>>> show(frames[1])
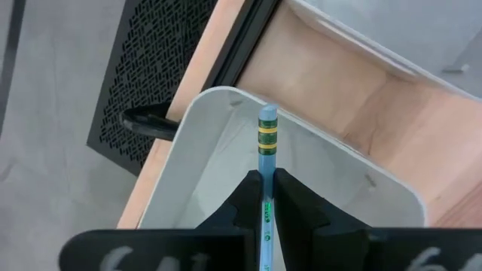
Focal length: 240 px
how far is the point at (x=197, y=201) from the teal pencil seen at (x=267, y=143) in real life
~16.6 cm
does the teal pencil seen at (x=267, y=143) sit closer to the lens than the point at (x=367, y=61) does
yes
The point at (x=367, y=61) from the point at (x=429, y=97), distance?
~5.1 cm
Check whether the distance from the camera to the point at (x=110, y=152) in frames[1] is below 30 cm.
no
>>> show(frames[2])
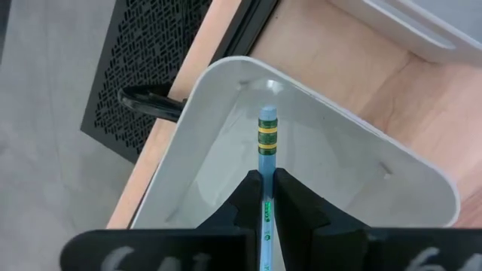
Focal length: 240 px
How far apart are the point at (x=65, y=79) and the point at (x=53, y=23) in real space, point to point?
~26.9 cm
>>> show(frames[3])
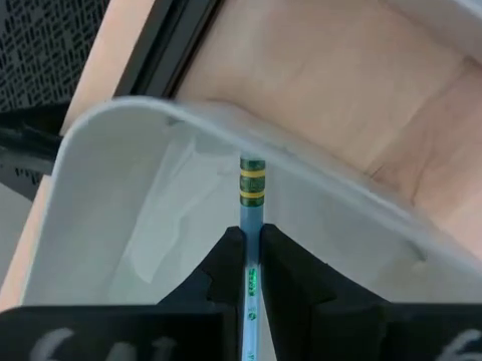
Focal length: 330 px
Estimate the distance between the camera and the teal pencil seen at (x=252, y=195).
~9.8 cm
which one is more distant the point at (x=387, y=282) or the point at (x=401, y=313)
the point at (x=387, y=282)
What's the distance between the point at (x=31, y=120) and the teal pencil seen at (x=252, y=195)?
~12.7 cm
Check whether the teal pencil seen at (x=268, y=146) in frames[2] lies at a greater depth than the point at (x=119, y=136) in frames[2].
no
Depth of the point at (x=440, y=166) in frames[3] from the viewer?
~14.9 cm
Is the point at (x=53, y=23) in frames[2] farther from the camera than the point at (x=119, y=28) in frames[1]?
yes
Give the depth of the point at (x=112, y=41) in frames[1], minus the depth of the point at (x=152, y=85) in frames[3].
101.5 cm
